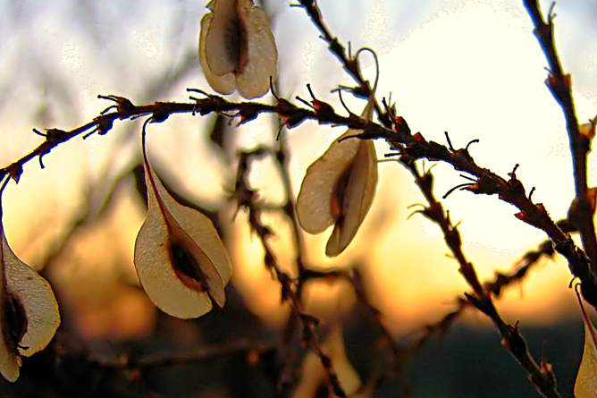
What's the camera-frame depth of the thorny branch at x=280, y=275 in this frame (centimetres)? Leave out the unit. 19.7
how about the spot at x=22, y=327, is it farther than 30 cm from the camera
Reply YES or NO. NO.
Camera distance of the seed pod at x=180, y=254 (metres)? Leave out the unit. 0.141
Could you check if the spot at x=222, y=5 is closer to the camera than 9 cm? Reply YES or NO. NO.
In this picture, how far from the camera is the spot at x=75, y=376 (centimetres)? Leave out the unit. 26.9
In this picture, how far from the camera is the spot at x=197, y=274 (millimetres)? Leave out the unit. 142
